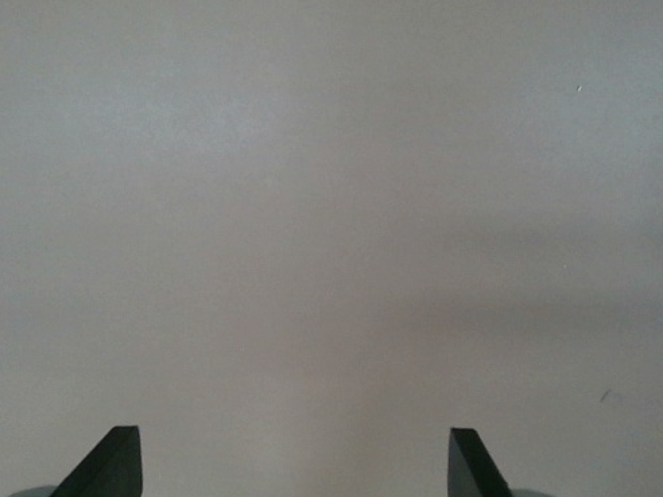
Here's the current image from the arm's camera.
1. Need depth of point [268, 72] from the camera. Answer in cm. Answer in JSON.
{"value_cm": 60.4}
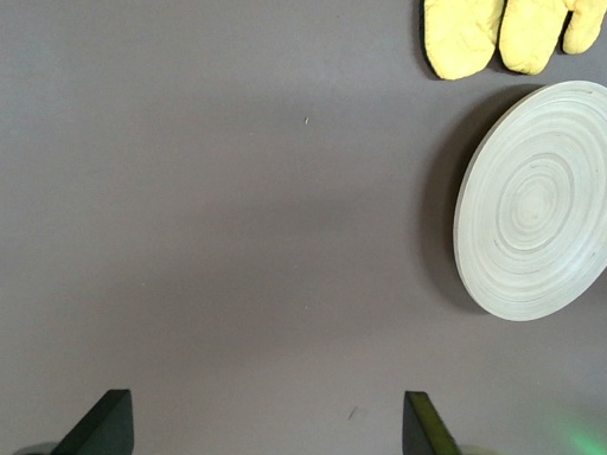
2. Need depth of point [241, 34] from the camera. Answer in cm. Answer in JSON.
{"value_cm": 42.1}
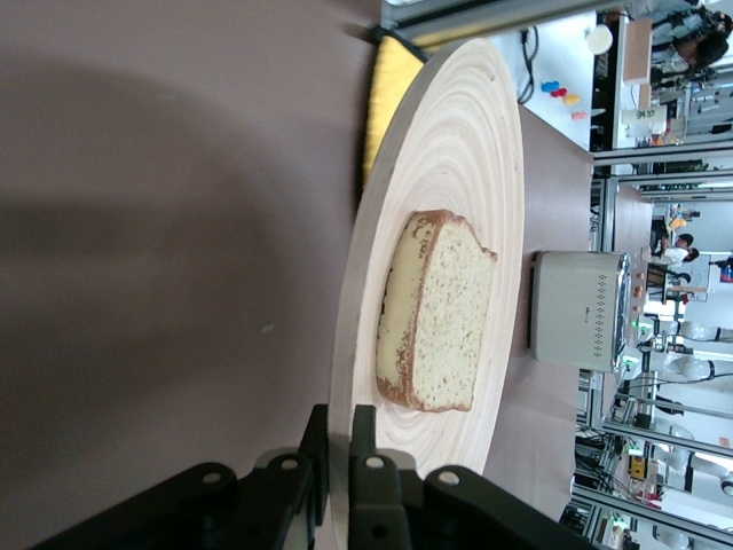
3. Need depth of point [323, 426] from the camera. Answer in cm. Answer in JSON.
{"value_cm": 14.3}
